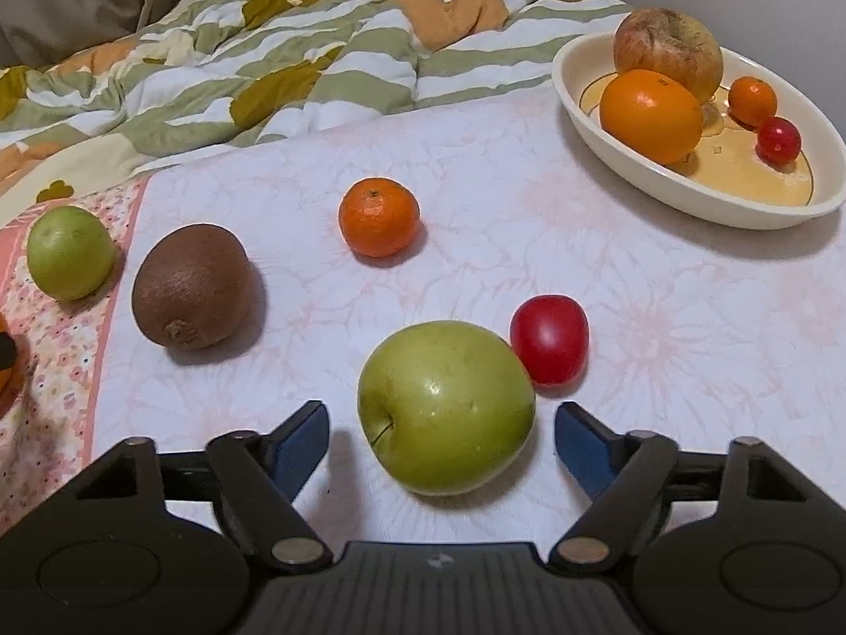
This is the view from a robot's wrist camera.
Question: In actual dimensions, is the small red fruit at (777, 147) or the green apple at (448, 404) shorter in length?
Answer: the small red fruit

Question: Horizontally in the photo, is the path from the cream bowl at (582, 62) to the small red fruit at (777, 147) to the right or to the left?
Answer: right

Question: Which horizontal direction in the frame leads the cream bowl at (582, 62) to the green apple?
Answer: left

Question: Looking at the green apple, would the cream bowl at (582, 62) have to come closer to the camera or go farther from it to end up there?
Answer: closer

